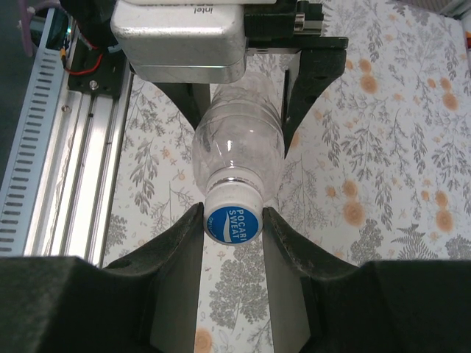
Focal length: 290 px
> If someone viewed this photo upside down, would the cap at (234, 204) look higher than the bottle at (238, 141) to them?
yes
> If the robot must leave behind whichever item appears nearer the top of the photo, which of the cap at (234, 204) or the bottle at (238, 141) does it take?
the cap
